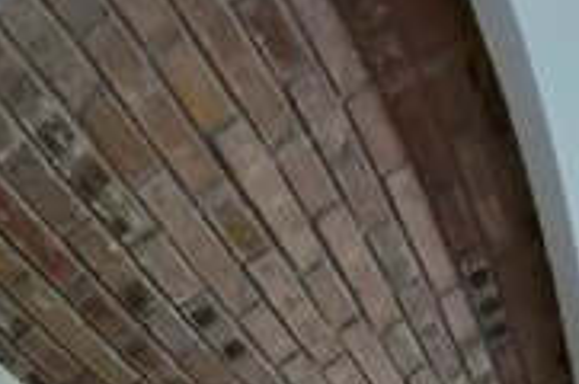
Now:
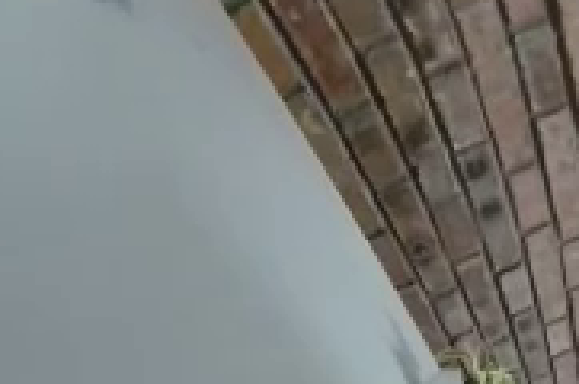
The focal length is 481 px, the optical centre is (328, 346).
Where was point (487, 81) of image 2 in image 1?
[185, 241]
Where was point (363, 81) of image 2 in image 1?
[74, 260]
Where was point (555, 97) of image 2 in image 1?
[255, 243]
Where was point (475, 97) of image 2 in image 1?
[178, 257]
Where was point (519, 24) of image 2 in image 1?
[197, 187]
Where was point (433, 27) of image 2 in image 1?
[118, 206]
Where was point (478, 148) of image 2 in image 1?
[198, 299]
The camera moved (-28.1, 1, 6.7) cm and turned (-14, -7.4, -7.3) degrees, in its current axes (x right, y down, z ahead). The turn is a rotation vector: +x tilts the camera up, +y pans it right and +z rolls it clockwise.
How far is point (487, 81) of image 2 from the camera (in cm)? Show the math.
In image 1: (185, 241)
Lens distortion: too large to triangulate
Estimated depth ≈ 53.4 cm
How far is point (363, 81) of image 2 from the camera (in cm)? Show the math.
In image 1: (74, 260)
Lens distortion: too large to triangulate
Estimated depth ≈ 52.9 cm
